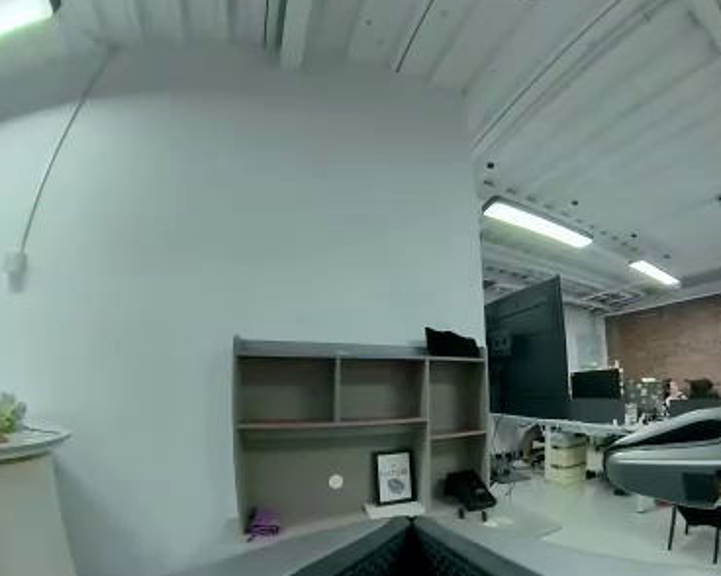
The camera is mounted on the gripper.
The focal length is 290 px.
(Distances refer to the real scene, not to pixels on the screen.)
What's the spatial distance between the point at (518, 373) and the point at (428, 439)? Use a full sentence.
The real-world distance between the point at (518, 373) and the point at (428, 439) is approximately 0.79 m.
what depth is the point at (447, 232) at
Use a full sentence.
The range from the camera to the point at (447, 232) is 1.29 m.
Tell me the distance from the camera to the point at (498, 390). Use a full sentence.
Seen from the camera, the point at (498, 390) lies at a depth of 1.49 m.
Which is nearer to us in this shot, the point at (508, 194) or the point at (518, 373)? Use a full sentence.
Looking at the point at (508, 194) and the point at (518, 373), what sits nearer the lens is the point at (518, 373).
